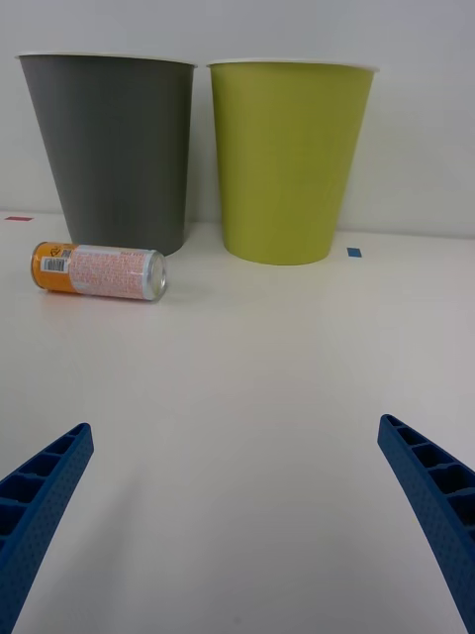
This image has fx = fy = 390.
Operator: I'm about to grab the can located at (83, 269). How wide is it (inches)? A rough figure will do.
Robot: 2 inches
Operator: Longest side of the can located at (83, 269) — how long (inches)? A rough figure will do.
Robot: 6 inches
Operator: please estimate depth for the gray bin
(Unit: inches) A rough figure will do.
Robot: 17 inches
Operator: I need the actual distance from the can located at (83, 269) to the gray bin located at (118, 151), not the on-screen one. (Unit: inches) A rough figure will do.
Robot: 6 inches
